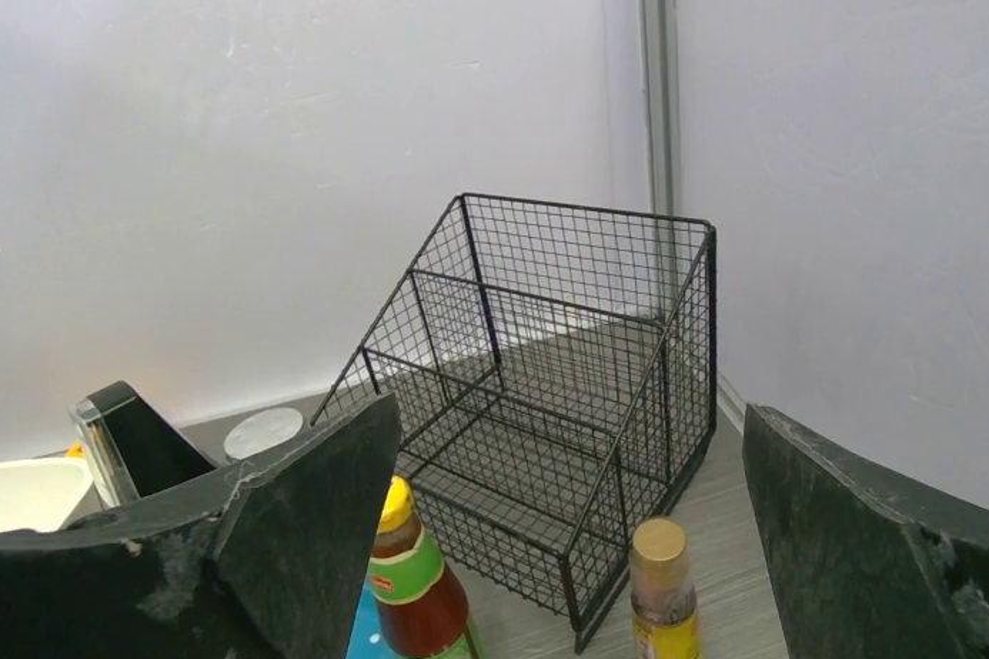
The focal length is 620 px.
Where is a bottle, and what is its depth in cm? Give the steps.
Location: (431, 635)
Opposite edges: (377, 602), (454, 576)
Size in pixels = sqrt((454 - 377)^2 + (602 - 576)^2) = 81 px
Real size ≈ 4.4 cm
Depth = focal length * real size / size in pixels = 620 * 4.4 / 81 = 33.7 cm
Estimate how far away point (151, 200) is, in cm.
63.5
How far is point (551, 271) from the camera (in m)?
0.790
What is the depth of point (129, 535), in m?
0.066
